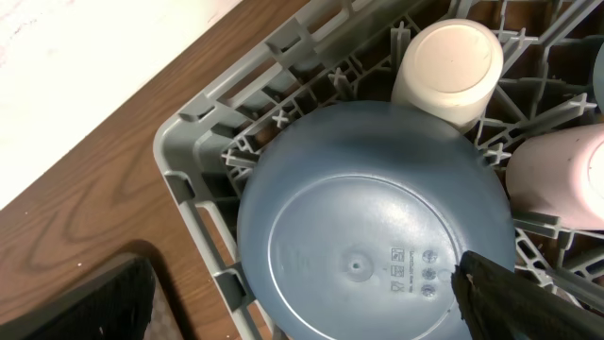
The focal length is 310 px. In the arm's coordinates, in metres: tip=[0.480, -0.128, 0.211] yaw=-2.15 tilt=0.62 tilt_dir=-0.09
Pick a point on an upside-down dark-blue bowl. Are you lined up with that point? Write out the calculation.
Upside-down dark-blue bowl: at (377, 237)
Where the gripper would land if it went straight down: (349, 243)
Offset right in the picture ≈ 0.017 m
Offset up in the picture ≈ 0.005 m
Picture right, in the arm's axes = (cos(yaw), sin(yaw)) = (cos(-2.15), sin(-2.15)) = (-0.547, -0.837)
Picture up, in the arm's axes = (-sin(yaw), cos(yaw)) = (0.837, -0.547)
Move = offset right × picture right + offset up × picture up = 0.017 × (-0.547, -0.837) + 0.005 × (0.837, -0.547) = (-0.005, -0.017) m
New position = tip + move = (0.480, -0.128) + (-0.005, -0.017) = (0.475, -0.145) m
Distance to move = √((-0.005)² + (-0.017)²) = 0.018 m
Lined up (within 0.02 m)? 0.018 < 0.02, so yes
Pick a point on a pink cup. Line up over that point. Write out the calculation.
Pink cup: at (566, 179)
Where the gripper would land if it went straight down: (349, 243)
Offset right in the picture ≈ 0.118 m
Offset up in the picture ≈ 0.038 m
Picture right, in the arm's axes = (cos(yaw), sin(yaw)) = (cos(-2.15), sin(-2.15)) = (-0.547, -0.837)
Picture up, in the arm's axes = (-sin(yaw), cos(yaw)) = (0.837, -0.547)
Move = offset right × picture right + offset up × picture up = 0.118 × (-0.547, -0.837) + 0.038 × (0.837, -0.547) = (-0.033, -0.120) m
New position = tip + move = (0.480, -0.128) + (-0.033, -0.120) = (0.447, -0.248) m
Distance to move = √((-0.033)² + (-0.120)²) = 0.124 m
Already lined up (within 0.02 m)? 0.124 ≥ 0.02, so no
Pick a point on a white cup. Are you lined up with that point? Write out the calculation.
White cup: at (448, 66)
Where the gripper would land if it went straight down: (349, 243)
Offset right in the picture ≈ 0.060 m
Offset up in the picture ≈ 0.106 m
Picture right, in the arm's axes = (cos(yaw), sin(yaw)) = (cos(-2.15), sin(-2.15)) = (-0.547, -0.837)
Picture up, in the arm's axes = (-sin(yaw), cos(yaw)) = (0.837, -0.547)
Move = offset right × picture right + offset up × picture up = 0.060 × (-0.547, -0.837) + 0.106 × (0.837, -0.547) = (0.056, -0.108) m
New position = tip + move = (0.480, -0.128) + (0.056, -0.108) = (0.536, -0.236) m
Distance to move = √(0.056² + (-0.108)²) = 0.122 m
Lined up (within 0.02 m)? 0.122 ≥ 0.02, so no
